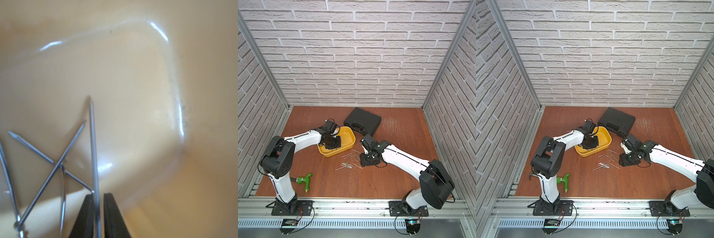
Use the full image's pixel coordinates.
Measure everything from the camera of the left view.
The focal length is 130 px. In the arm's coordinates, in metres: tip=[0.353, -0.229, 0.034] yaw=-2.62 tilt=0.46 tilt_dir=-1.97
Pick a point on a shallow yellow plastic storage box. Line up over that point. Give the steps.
Shallow yellow plastic storage box: pixel (129, 67)
Where the gripper would land: (93, 185)
Error right in the picture ≈ 0.029 m
Error up in the picture ≈ 0.086 m
Picture right, in the arm's axes = (cos(yaw), sin(yaw)) = (cos(-2.62), sin(-2.62)) = (-0.867, -0.498)
Picture up, in the arm's axes = (-sin(yaw), cos(yaw)) = (0.498, -0.867)
Move = error right × picture right + error up × picture up = 0.029 × (-0.867, -0.498) + 0.086 × (0.498, -0.867) = (0.018, -0.089) m
Goal = tip + move = (0.353, -0.229) + (0.018, -0.089) = (0.371, -0.318) m
Distance to move = √(0.018² + (-0.089)²) = 0.091 m
Already lined up (within 0.02 m)? 0.091 ≥ 0.02, so no
